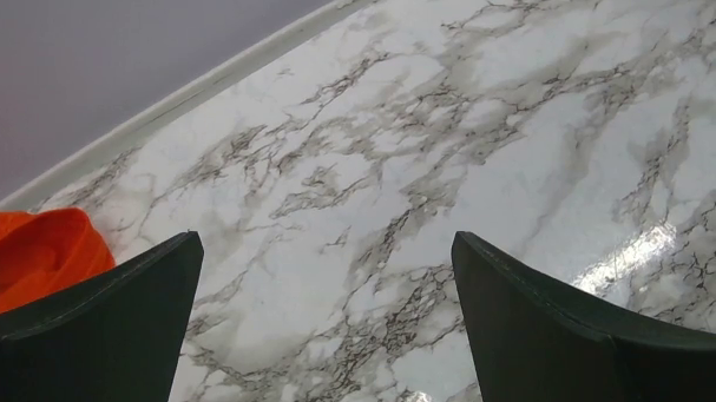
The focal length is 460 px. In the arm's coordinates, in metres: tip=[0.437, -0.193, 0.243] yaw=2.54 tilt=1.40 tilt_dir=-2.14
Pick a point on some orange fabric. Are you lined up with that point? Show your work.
Orange fabric: at (20, 256)
Where the gripper would land if lowered straight down: (399, 357)
Offset right in the picture ~ -0.319 m
Offset up in the picture ~ 0.089 m
Picture right, in the arm's axes = (cos(yaw), sin(yaw)) = (cos(2.54), sin(2.54)) = (-0.824, 0.566)
Picture up, in the arm's axes = (-sin(yaw), cos(yaw)) = (-0.566, -0.824)
Move = offset right * picture right + offset up * picture up = -0.319 * (-0.824, 0.566) + 0.089 * (-0.566, -0.824) = (0.212, -0.254) m
New position = tip + move = (0.437, -0.193) + (0.212, -0.254) = (0.649, -0.447) m
Distance to move = sqrt(0.212**2 + (-0.254)**2) = 0.331 m
Lined up (within 0.02 m)? 0.331 >= 0.02, so no
